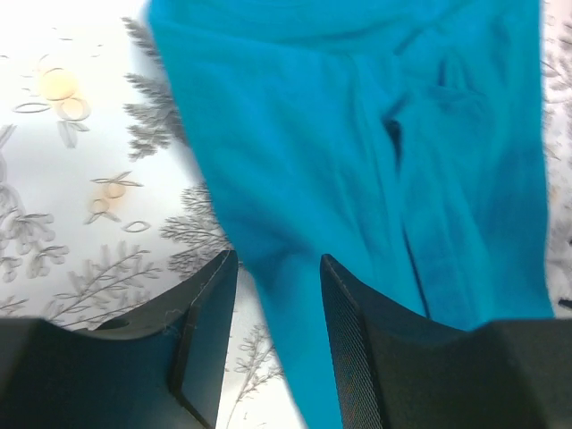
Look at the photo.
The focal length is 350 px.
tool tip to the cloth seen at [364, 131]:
7.7 cm
